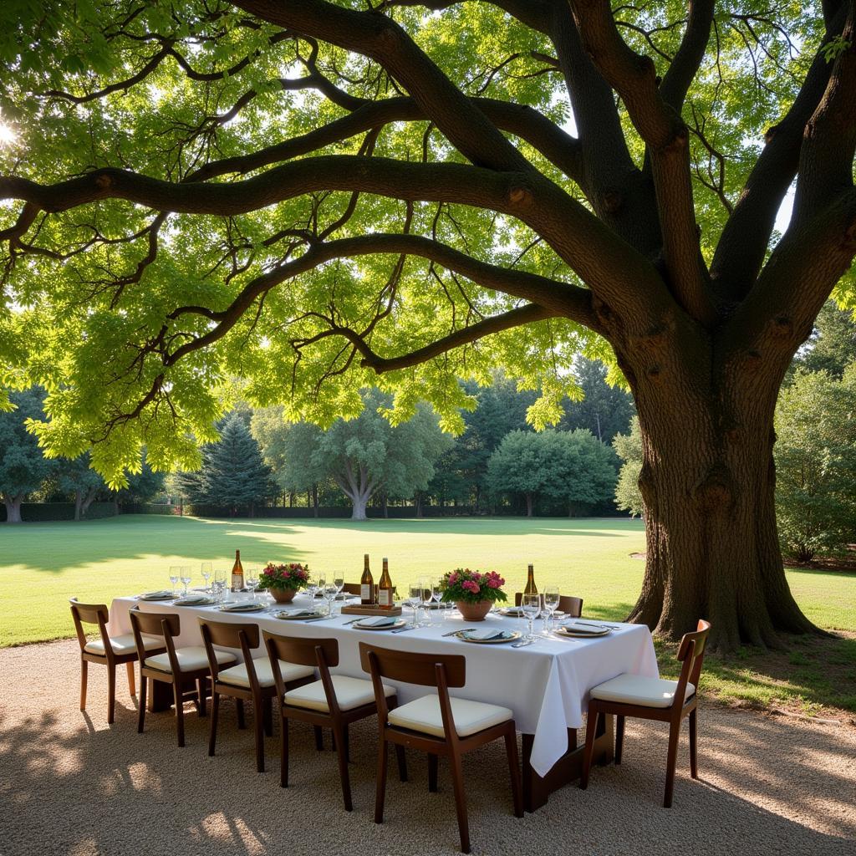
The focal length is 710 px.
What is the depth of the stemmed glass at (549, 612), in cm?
508.2
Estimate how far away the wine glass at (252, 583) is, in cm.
728.9
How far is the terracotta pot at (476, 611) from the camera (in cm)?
538.7
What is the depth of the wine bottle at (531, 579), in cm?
595.7
